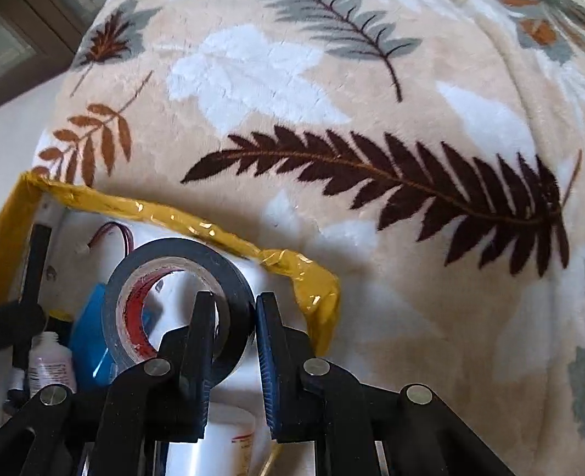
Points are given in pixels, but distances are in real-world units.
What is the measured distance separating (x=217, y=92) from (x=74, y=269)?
0.144 meters

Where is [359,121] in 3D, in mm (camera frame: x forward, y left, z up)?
(172, -37, 61)

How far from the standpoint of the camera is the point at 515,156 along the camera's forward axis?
0.489ft

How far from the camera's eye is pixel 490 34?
0.543ft

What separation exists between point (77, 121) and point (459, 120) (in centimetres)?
27.6

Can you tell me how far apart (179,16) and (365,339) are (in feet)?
0.938

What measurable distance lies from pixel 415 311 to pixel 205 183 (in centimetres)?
12.6

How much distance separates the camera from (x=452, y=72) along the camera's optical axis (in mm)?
167

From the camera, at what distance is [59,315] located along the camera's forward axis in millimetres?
159

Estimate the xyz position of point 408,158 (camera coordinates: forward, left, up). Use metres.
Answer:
(0.162, -0.060, 0.039)

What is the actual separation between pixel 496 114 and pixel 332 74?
10.0 cm

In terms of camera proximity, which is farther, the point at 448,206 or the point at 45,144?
the point at 45,144

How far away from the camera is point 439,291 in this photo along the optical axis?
0.146 meters

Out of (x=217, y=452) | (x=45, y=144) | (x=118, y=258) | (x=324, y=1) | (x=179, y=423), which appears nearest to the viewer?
(x=179, y=423)

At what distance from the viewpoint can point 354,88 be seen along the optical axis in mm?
178

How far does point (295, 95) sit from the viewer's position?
0.185 metres

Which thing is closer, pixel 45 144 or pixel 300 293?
pixel 300 293

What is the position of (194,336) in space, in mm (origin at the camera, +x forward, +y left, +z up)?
(91, 27, -28)

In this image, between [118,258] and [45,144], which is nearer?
[118,258]

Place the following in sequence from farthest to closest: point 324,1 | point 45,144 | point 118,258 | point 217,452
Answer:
point 45,144 → point 324,1 → point 118,258 → point 217,452

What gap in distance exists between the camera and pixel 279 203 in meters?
0.169

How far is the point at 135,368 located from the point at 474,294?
5.60 inches

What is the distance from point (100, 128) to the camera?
21.2 cm
